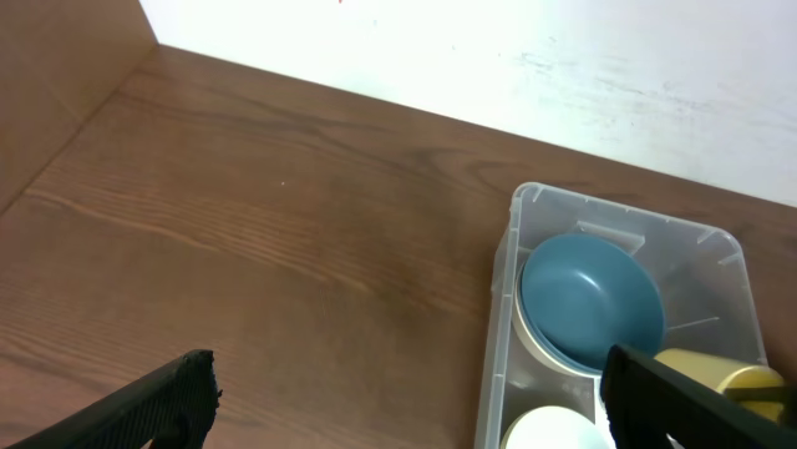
How far should the hand move laterally to line up with the yellow cup? Answer: It comes to 10.7 inches right.
Up or down from the gripper's aim in the wrist cam: how far to the yellow cup? Answer: Move 6.9 inches down.
how far do I still have to push forward to be even with the yellow cup Answer: 6.6 inches forward.
